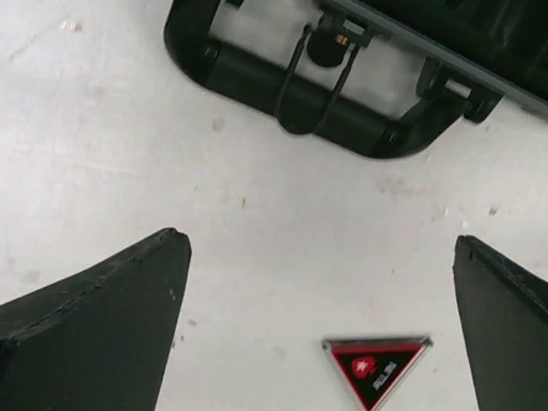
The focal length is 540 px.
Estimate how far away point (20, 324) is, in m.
0.08
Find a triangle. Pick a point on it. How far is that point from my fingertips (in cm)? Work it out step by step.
Where the fingertips would meet: at (318, 244), depth ~ 14.9 cm
Triangle: at (373, 361), depth ~ 33.3 cm
Forward = object depth - fingertip depth = 33.3 - 14.9 = 18.4 cm
Right of the fingertips ~ 2.8 cm
Down from the fingertips ~ 9.4 cm
Straight-line distance = sqrt(forward**2 + right**2 + down**2) = sqrt(18.4**2 + 2.8**2 + 9.4**2) = 20.9 cm
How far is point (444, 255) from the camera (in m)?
0.32
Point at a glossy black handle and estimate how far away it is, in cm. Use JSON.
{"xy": [228, 70], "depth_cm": 24.2}
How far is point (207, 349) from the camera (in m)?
0.32
